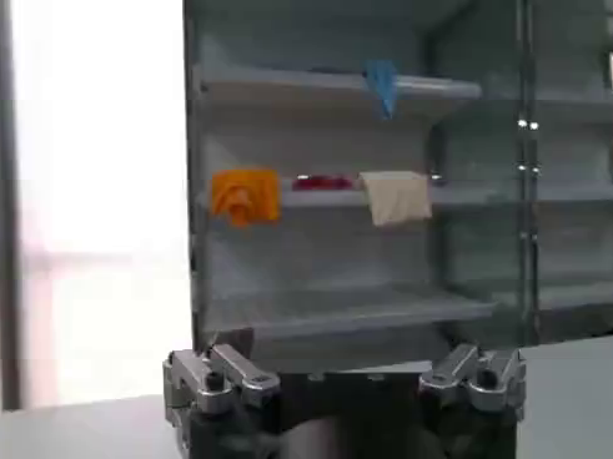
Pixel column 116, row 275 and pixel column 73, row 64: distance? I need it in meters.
0.81 meters
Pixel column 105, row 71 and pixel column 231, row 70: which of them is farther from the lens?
pixel column 105, row 71
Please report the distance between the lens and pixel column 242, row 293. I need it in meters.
1.48 meters
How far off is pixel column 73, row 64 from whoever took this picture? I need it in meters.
1.56 meters
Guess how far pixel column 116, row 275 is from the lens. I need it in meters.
1.60 meters
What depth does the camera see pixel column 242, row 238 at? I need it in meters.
1.47 meters
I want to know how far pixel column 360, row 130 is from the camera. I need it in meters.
1.59 meters
